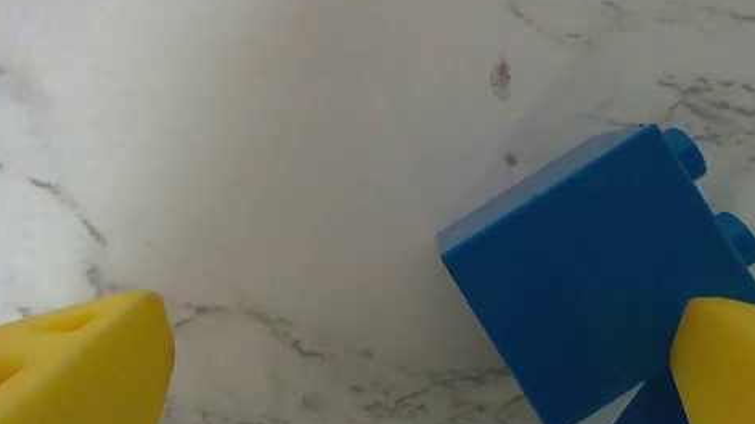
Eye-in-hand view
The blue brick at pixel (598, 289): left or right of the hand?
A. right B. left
A. right
